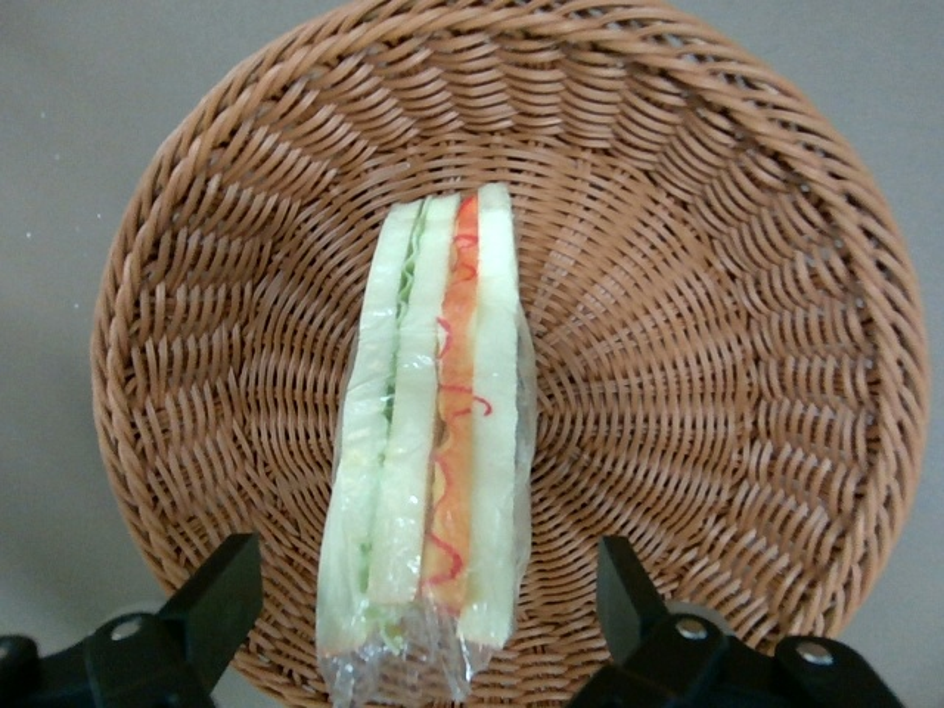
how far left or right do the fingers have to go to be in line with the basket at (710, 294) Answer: Should be 10.5 centimeters right.
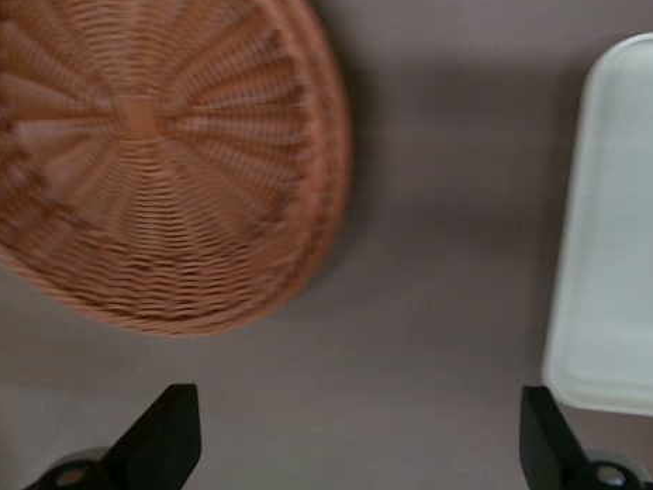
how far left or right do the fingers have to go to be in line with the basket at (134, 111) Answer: Should be 16.9 centimeters left.
